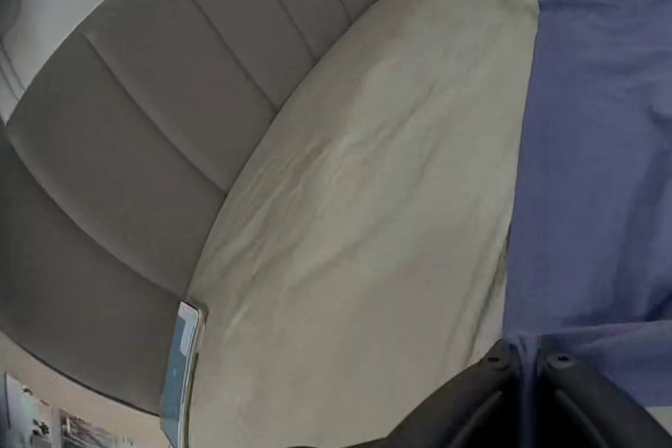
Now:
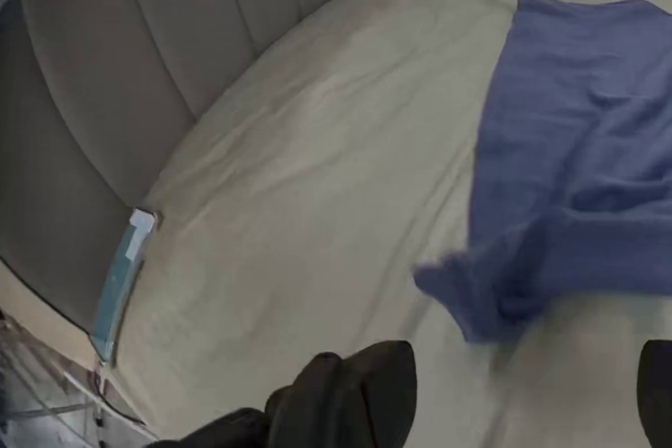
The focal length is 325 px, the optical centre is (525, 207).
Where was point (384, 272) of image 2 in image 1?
[432, 388]
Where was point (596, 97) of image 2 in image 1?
[656, 115]
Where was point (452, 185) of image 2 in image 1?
[496, 272]
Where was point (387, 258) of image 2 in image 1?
[433, 372]
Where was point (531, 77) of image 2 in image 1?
[572, 100]
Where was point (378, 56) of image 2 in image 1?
[394, 99]
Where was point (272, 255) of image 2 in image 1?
[316, 362]
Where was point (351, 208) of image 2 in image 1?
[387, 308]
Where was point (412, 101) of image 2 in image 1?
[437, 156]
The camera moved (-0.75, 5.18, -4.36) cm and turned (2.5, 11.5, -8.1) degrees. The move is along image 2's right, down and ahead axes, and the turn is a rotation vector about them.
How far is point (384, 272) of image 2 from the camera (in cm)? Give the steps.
Match in image 1: (432, 388)
Lens distortion: too large to triangulate
Depth by eye ≈ 17.1 cm
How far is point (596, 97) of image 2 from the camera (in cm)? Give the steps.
Match in image 1: (656, 115)
Lens distortion: too large to triangulate
Depth by eye ≈ 26.5 cm
